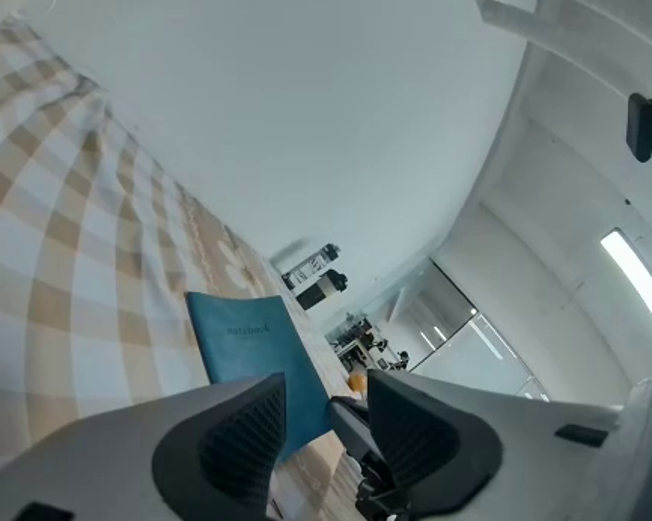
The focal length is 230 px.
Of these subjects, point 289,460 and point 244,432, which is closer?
point 244,432

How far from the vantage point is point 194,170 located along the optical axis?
44.7cm

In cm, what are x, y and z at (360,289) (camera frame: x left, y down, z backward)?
(-31.0, 26.5, -200.6)

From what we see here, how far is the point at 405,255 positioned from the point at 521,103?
5.905 feet

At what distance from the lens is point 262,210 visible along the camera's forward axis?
2.179ft

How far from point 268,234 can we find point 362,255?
77.7 centimetres

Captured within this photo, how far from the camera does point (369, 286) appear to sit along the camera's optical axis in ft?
6.952

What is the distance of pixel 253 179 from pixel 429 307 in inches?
155.43

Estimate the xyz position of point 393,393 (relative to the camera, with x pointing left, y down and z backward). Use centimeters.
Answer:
(-2.8, 5.7, -8.6)

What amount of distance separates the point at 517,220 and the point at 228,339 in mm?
3587

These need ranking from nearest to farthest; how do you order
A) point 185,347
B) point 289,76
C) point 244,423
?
point 244,423 < point 185,347 < point 289,76

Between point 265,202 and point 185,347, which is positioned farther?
point 265,202

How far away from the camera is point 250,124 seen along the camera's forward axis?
44.3 centimetres

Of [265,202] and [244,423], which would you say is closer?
[244,423]

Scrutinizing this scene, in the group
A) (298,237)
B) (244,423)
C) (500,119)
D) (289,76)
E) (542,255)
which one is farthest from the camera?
(542,255)

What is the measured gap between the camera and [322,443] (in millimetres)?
294

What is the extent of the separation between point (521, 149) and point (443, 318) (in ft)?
9.029

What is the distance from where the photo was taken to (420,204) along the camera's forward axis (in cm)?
135.7

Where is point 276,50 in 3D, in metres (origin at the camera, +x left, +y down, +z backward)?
(0.102, -0.414, -0.343)

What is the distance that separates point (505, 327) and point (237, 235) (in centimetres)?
330.8

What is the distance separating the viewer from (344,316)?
225.2cm

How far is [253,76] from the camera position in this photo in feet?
1.196

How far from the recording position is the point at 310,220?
84.5 centimetres
